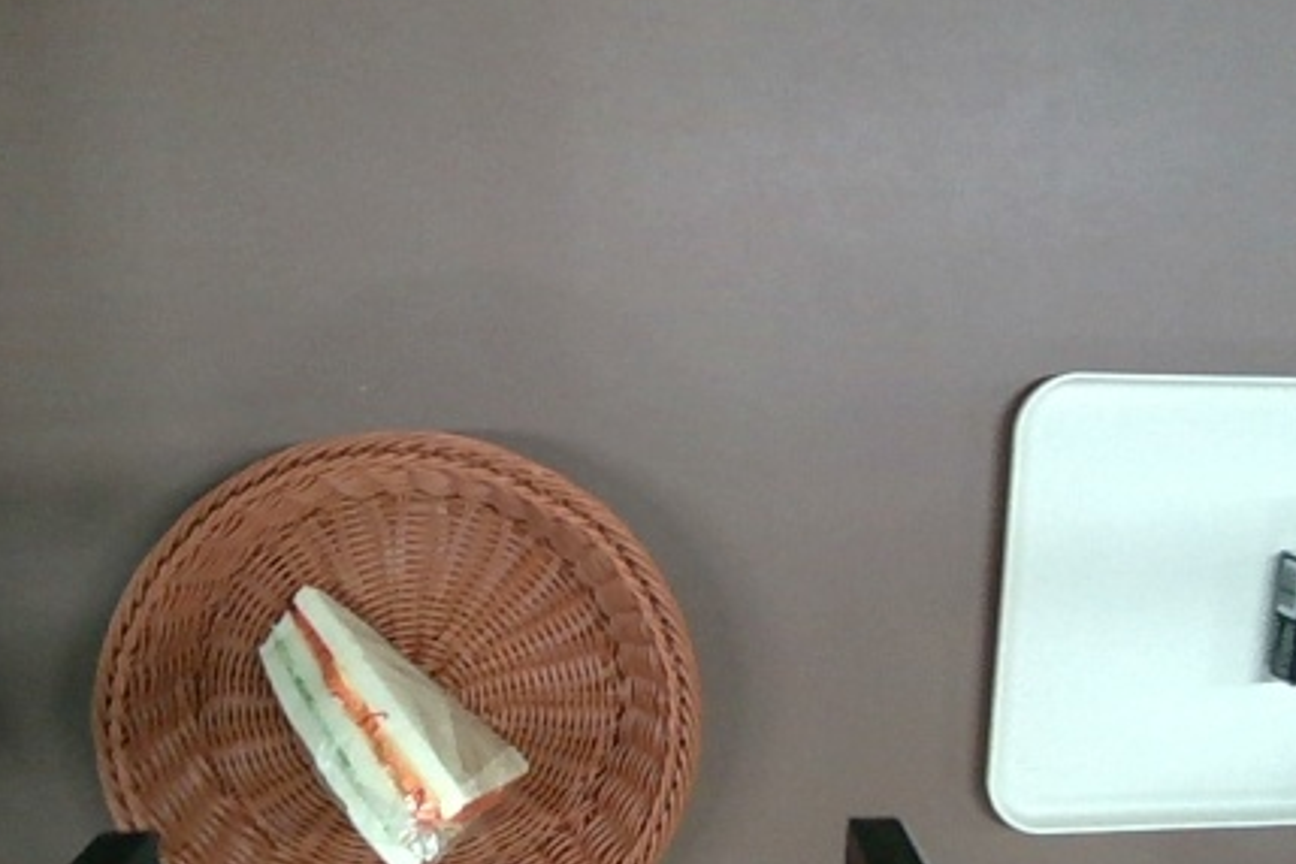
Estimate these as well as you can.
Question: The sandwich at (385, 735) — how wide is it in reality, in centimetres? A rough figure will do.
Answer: about 7 centimetres

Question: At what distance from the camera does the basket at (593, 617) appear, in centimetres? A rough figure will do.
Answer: about 61 centimetres

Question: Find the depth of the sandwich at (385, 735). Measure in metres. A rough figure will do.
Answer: about 0.53 metres

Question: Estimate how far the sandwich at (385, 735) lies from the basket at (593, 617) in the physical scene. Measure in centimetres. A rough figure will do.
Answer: about 13 centimetres

